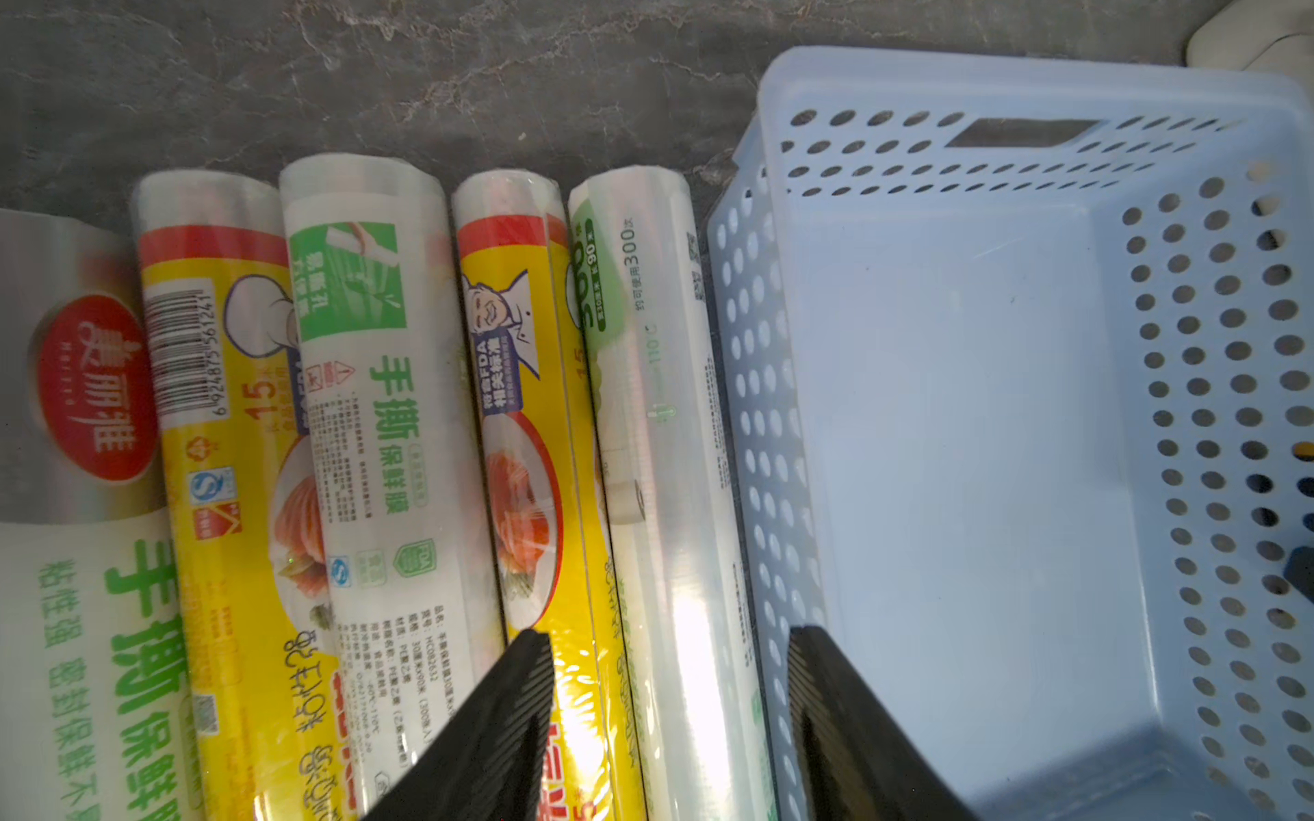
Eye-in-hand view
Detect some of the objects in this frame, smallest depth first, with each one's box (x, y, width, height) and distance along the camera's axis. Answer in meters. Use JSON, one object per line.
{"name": "plastic wrap roll", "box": [132, 170, 225, 651], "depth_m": 0.136}
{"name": "plastic wrap roll", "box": [281, 155, 224, 654], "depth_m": 0.138}
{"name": "plastic wrap roll", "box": [453, 170, 192, 651], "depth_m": 0.156}
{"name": "plastic wrap roll", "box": [569, 168, 206, 653], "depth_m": 0.160}
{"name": "light blue plastic basket", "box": [708, 48, 606, 773], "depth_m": 0.248}

